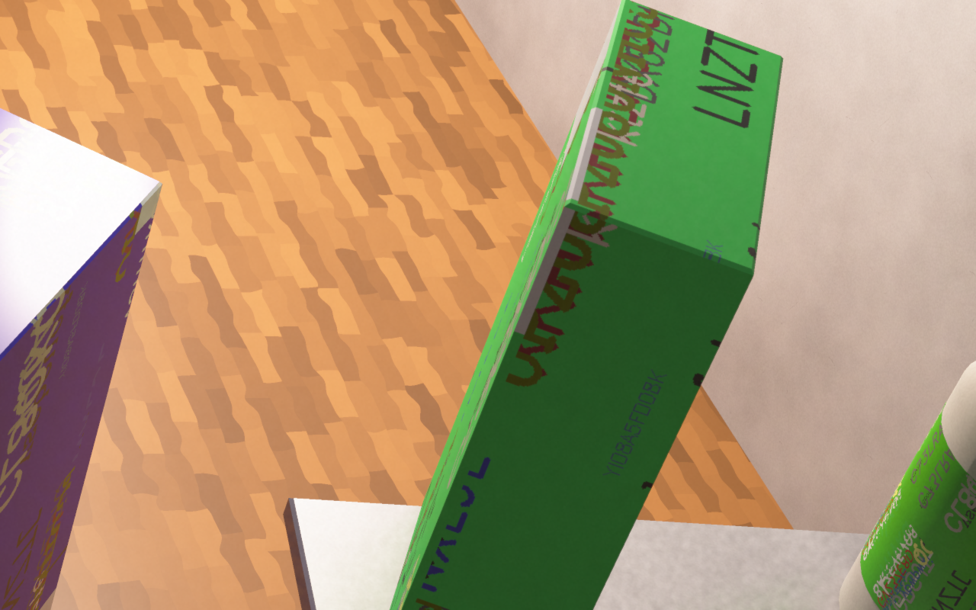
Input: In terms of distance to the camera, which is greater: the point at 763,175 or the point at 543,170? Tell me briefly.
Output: The point at 543,170, I'd say.
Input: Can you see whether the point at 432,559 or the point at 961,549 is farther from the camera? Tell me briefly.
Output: Looks like the point at 961,549.
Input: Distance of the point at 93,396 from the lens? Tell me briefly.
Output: Around 61.5 centimeters.
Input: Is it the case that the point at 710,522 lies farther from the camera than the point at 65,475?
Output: Yep.
